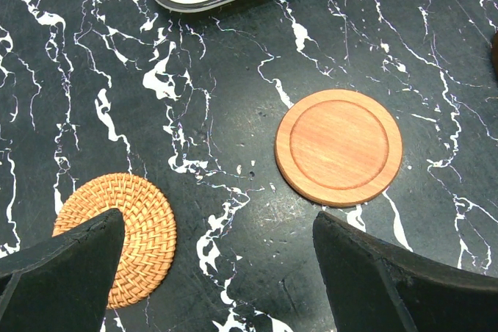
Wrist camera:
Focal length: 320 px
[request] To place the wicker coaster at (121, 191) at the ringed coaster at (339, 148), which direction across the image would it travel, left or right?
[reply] Right.
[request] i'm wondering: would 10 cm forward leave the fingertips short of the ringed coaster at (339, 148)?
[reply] No.
